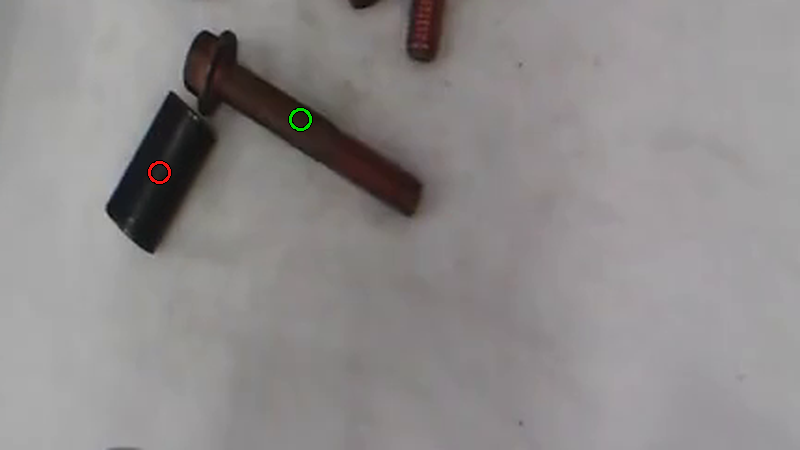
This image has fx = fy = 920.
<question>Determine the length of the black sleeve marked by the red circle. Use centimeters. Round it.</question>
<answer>4 cm.</answer>
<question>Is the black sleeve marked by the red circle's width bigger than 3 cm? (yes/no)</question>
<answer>No.</answer>
